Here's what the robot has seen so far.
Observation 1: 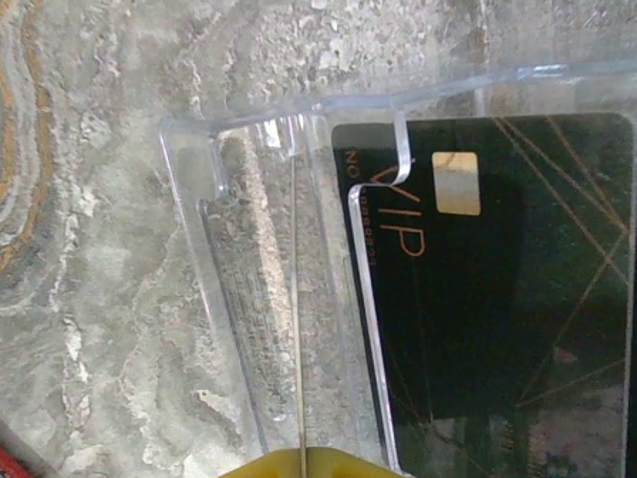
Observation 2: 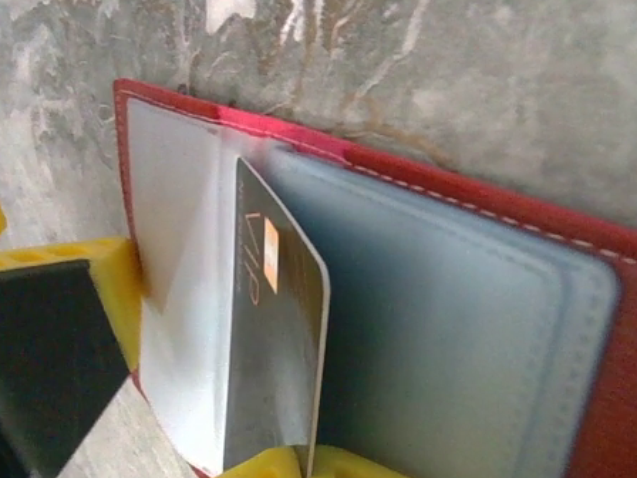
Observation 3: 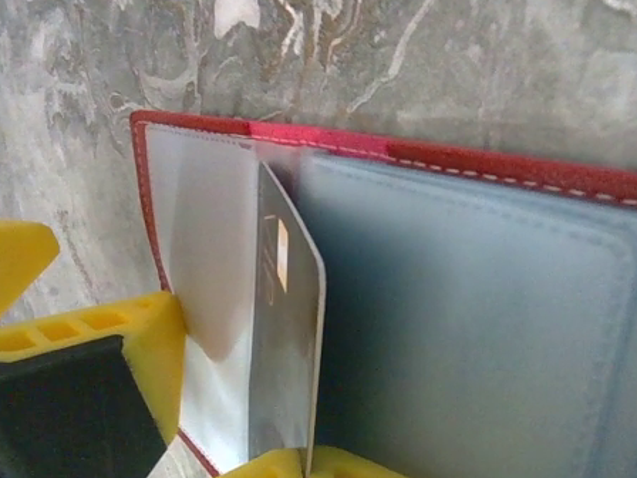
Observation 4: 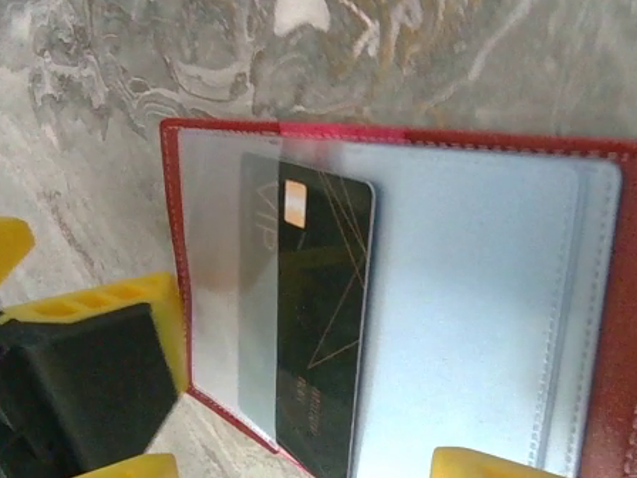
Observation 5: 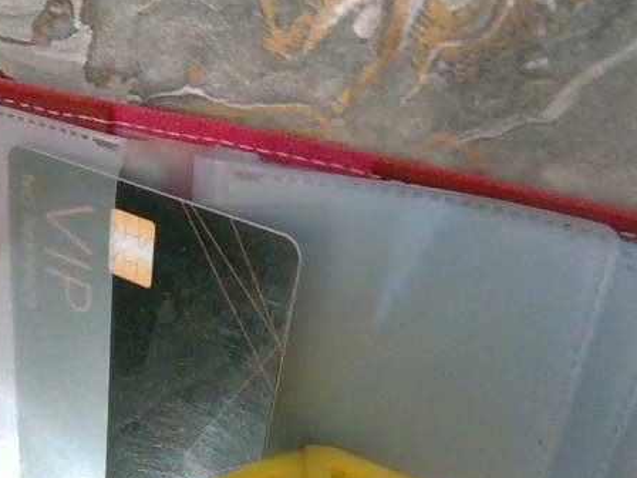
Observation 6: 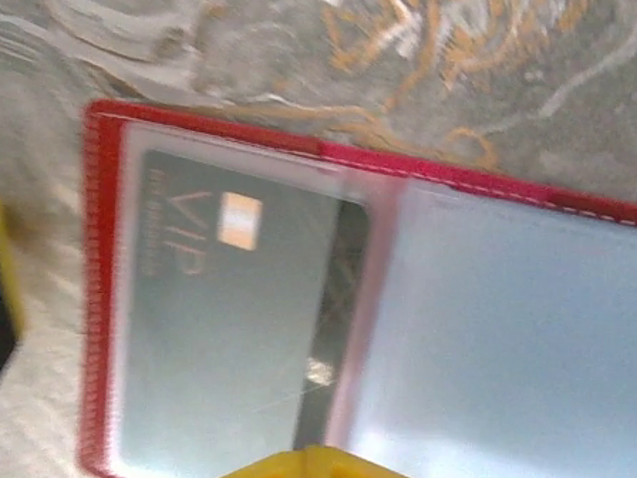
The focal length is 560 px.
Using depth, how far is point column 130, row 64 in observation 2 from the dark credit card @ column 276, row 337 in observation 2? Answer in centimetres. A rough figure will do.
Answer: 11 cm
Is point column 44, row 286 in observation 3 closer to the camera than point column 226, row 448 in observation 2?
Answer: no
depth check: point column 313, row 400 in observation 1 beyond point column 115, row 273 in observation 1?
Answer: yes
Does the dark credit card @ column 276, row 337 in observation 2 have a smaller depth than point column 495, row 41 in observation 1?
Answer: yes
